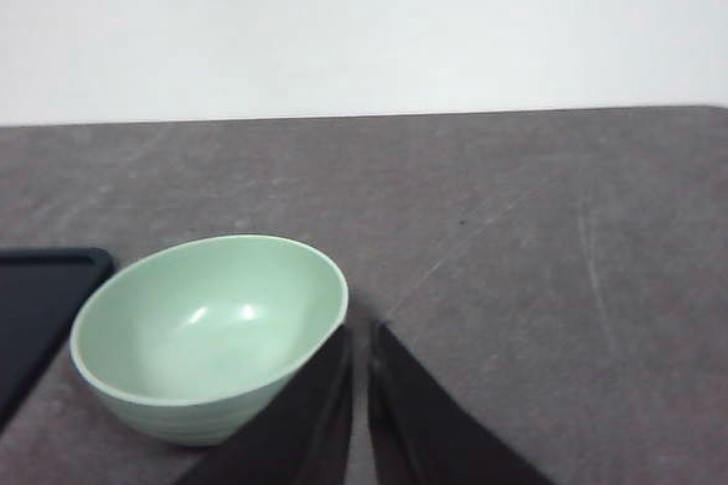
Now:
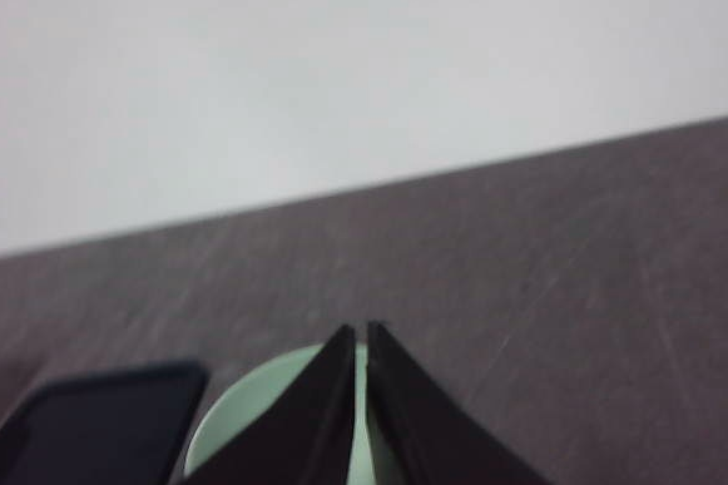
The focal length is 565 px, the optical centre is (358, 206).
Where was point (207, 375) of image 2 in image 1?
[115, 265]
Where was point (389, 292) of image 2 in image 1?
[324, 212]
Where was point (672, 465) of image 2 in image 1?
[587, 387]
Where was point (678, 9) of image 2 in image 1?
out of view
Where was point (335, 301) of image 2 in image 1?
[266, 213]
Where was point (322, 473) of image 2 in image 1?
on the gripper
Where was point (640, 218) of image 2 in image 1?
[584, 177]
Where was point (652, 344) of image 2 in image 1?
[580, 282]
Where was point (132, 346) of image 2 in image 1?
[36, 229]
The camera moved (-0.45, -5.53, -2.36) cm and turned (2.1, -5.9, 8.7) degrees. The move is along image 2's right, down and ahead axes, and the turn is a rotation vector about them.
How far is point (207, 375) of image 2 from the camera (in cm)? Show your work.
Match in image 1: (115, 265)
Lens distortion: small
Corrected for the turn = (115, 265) rotated by (-2.1, 5.9, -8.7) degrees = (193, 314)
Parallax in y = 314 - 375 = -61 px
Pixels from centre = 314 - 206 = 108 px
Depth = (focal length * move down - pixels from centre * move ahead) / parallax = (565 * (-5.53) - 108 * (-2.36)) / (-61) = (-3124.45 - (-254.88)) / (-61) = -2869.57 / (-61) = 47.0 cm
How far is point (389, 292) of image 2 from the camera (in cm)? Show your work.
Match in image 1: (324, 212)
Lens distortion: small
Corrected for the turn = (324, 212) rotated by (-2.1, 5.9, -8.7) degrees = (385, 233)
Parallax in y = 233 - 292 = -59 px
Pixels from centre = 233 - 206 = 27 px
Depth = (focal length * move down - pixels from centre * move ahead) / parallax = (565 * (-5.53) - 27 * (-2.36)) / (-59) = (-3124.45 - (-63.72)) / (-59) = -3060.73 / (-59) = 51.9 cm
